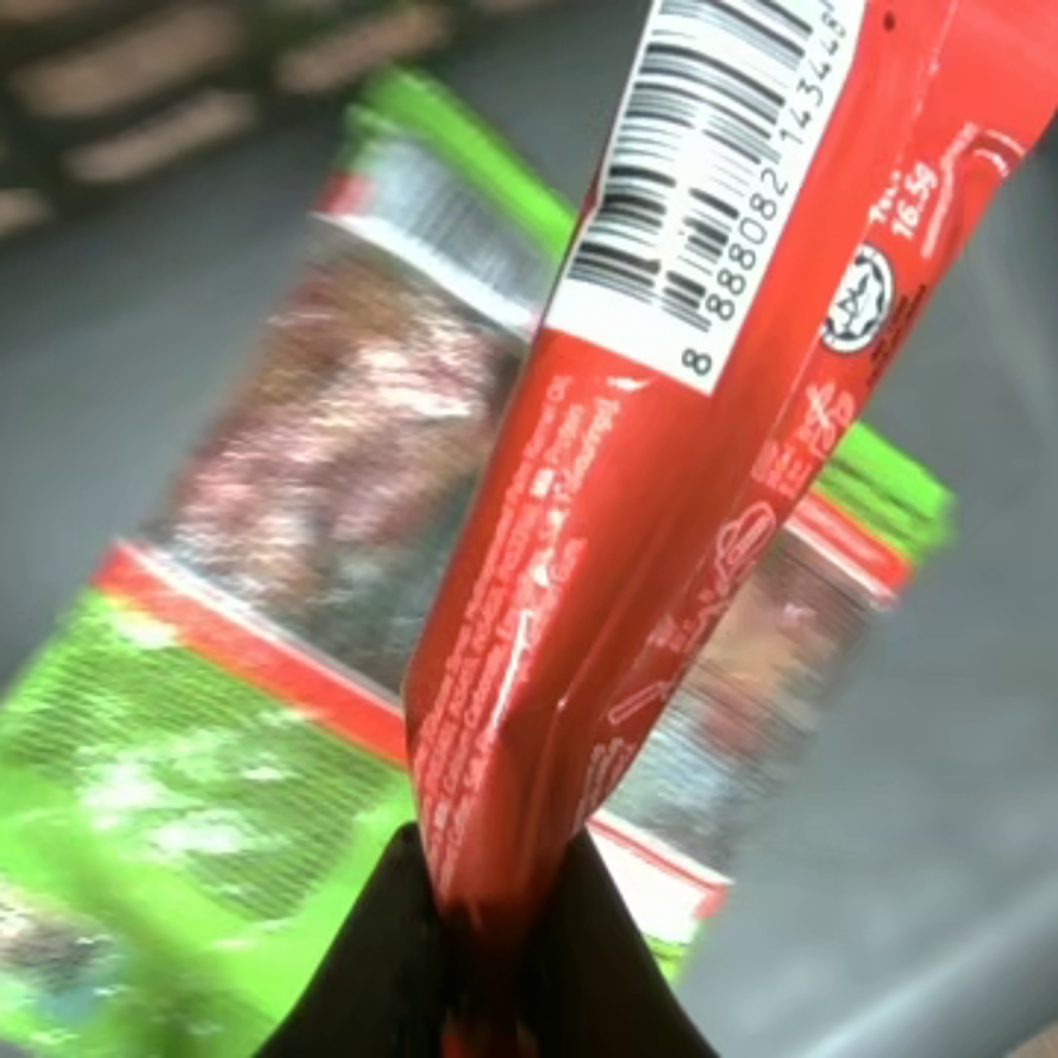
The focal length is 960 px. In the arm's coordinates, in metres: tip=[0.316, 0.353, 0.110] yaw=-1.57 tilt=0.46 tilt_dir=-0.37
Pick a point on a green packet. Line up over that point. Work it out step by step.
Green packet: at (119, 871)
Spot straight below the gripper: (487, 869)
Offset right in the image ~ -0.050 m
Offset up in the image ~ -0.026 m
Image right, in the arm's axes = (cos(yaw), sin(yaw)) = (cos(-1.57), sin(-1.57)) = (0.001, -1.000)
Image up, in the arm's axes = (-sin(yaw), cos(yaw)) = (1.000, 0.001)
Move = offset right * image right + offset up * image up = -0.050 * (0.001, -1.000) + (-0.026) * (1.000, 0.001) = (-0.026, 0.050) m
Goal = tip + move = (0.316, 0.353) + (-0.026, 0.050) = (0.290, 0.403) m
Distance to move = sqrt((-0.026)**2 + 0.050**2) = 0.056 m
Lined up already (within 0.02 m)? 0.056 >= 0.02, so no
